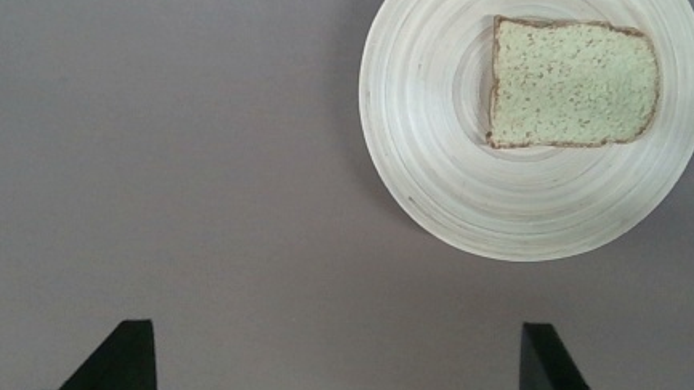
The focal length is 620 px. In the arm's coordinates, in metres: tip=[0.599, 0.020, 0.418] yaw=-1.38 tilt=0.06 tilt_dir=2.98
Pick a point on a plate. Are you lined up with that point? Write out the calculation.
Plate: pixel (534, 204)
Spot straight below the gripper: (375, 130)
Offset right in the image ≈ 0.146 m
Offset up in the image ≈ -0.074 m
Image right, in the arm's axes = (cos(yaw), sin(yaw)) = (cos(-1.38), sin(-1.38)) = (0.190, -0.982)
Image up, in the arm's axes = (-sin(yaw), cos(yaw)) = (0.982, 0.190)
Move = offset right × image right + offset up × image up = 0.146 × (0.190, -0.982) + (-0.074) × (0.982, 0.190) = (-0.045, -0.157) m
Target = tip + move = (0.599, 0.020) + (-0.045, -0.157) = (0.554, -0.137) m
Length of the move = √((-0.045)² + (-0.157)²) = 0.163 m
Lined up (within 0.02 m)? 0.163 ≥ 0.02, so no
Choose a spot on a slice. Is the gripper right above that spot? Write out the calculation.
Slice: pixel (576, 84)
Spot straight below the gripper: (375, 130)
Offset right in the image ≈ 0.176 m
Offset up in the image ≈ 0.037 m
Image right, in the arm's axes = (cos(yaw), sin(yaw)) = (cos(-1.38), sin(-1.38)) = (0.190, -0.982)
Image up, in the arm's axes = (-sin(yaw), cos(yaw)) = (0.982, 0.190)
Move = offset right × image right + offset up × image up = 0.176 × (0.190, -0.982) + 0.037 × (0.982, 0.190) = (0.070, -0.166) m
Target = tip + move = (0.599, 0.020) + (0.070, -0.166) = (0.669, -0.146) m
Length of the move = √(0.070² + (-0.166)²) = 0.180 m
Lined up (within 0.02 m)? 0.180 ≥ 0.02, so no
